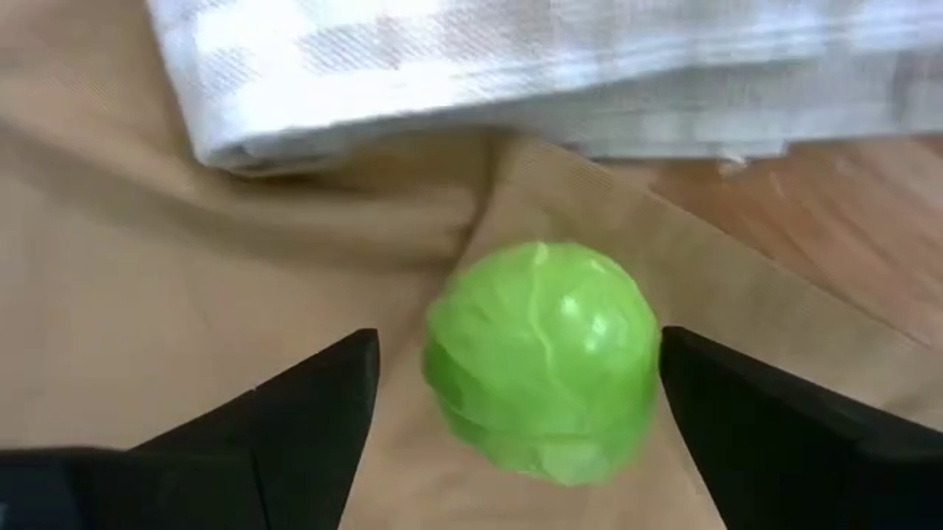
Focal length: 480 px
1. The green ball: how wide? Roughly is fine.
~0.04 meters
